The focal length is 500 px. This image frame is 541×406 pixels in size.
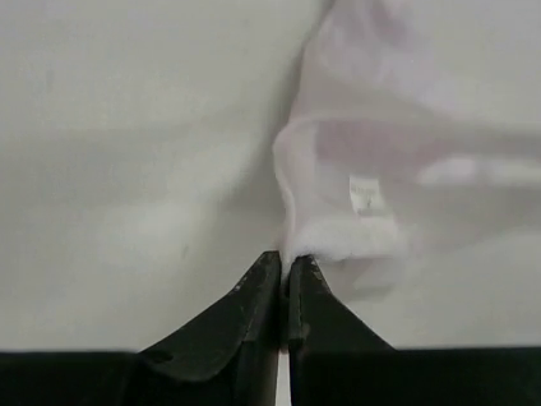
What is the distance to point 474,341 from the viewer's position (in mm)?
369

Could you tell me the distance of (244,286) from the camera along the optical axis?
0.12m

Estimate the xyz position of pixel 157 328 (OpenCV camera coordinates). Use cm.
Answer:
(-6.8, 7.6, 30.3)

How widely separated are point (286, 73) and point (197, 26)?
7.0 centimetres

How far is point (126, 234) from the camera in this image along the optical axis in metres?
0.31

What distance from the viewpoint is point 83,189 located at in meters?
0.31

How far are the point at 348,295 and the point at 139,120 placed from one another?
18.3 centimetres

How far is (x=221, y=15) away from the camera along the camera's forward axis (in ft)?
1.18

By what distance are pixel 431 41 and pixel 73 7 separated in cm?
27.8

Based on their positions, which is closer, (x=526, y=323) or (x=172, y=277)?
(x=172, y=277)

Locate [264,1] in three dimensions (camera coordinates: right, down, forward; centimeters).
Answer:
(-0.4, -15.0, 37.2)

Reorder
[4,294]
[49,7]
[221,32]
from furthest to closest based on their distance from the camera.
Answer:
[221,32] > [49,7] > [4,294]

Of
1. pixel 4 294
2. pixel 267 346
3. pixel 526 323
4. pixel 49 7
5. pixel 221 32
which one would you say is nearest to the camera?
pixel 267 346

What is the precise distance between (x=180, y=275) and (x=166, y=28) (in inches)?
6.56

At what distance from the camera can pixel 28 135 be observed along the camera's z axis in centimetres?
30.3

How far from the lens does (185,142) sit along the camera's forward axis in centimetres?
33.2

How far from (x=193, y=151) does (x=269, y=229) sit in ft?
0.24

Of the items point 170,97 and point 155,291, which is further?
point 170,97

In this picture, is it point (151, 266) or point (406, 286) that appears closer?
point (151, 266)

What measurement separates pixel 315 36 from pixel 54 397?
373mm

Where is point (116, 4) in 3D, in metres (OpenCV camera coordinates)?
(-0.101, -0.131, 0.337)

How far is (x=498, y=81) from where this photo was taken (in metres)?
0.43

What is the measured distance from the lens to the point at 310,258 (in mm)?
137
